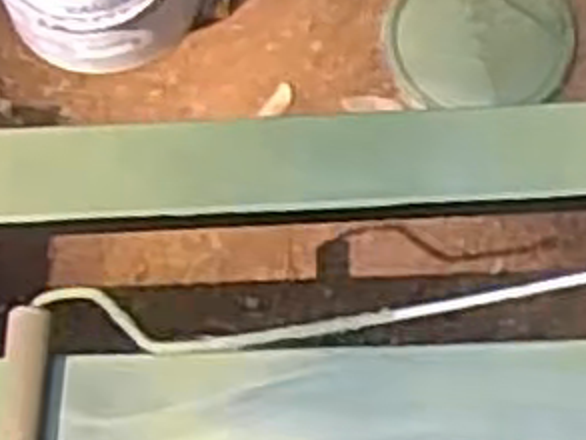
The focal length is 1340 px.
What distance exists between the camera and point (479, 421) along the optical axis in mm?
710

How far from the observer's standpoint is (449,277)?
1027 millimetres

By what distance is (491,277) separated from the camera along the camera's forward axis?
1.02 meters

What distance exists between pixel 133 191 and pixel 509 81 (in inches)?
16.35

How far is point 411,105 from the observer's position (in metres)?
1.07

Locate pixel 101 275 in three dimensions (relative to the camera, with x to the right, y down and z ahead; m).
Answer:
(-0.145, 0.041, 1.033)

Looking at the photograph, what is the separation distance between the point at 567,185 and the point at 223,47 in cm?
43.6

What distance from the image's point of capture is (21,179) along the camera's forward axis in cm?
77.5

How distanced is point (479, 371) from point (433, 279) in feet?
1.02

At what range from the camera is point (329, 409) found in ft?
2.36

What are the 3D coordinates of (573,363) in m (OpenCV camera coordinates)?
(0.149, 0.076, 0.712)

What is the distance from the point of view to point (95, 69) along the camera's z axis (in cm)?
110.1

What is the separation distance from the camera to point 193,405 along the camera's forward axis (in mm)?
724

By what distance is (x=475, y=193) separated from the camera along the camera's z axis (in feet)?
2.44

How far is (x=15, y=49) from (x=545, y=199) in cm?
53.8

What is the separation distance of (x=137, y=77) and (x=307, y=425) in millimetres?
465

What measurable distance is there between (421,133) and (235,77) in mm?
368

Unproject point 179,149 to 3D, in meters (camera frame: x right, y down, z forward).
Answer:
(-0.065, -0.041, 0.769)
